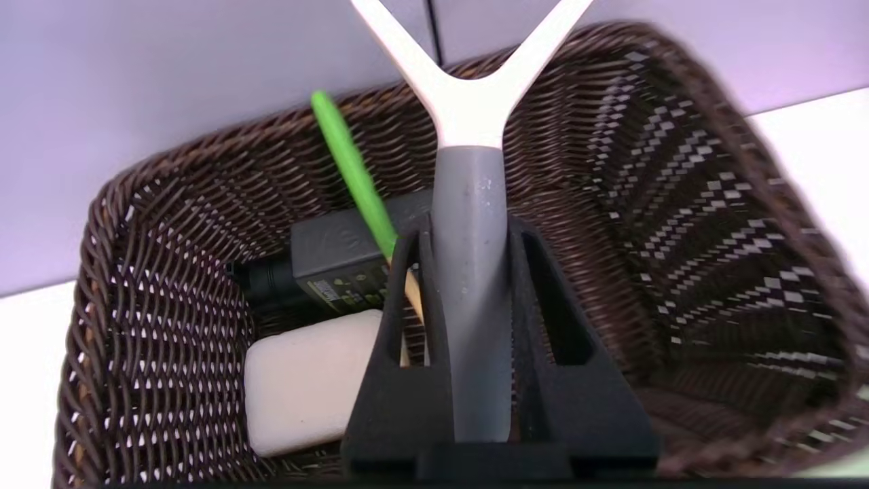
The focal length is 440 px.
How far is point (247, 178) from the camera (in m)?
0.239
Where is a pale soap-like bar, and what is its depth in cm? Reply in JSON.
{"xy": [306, 380], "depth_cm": 24.4}
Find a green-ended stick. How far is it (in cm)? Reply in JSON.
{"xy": [354, 170], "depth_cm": 20.0}
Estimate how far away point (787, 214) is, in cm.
16.4
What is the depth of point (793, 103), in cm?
29.5
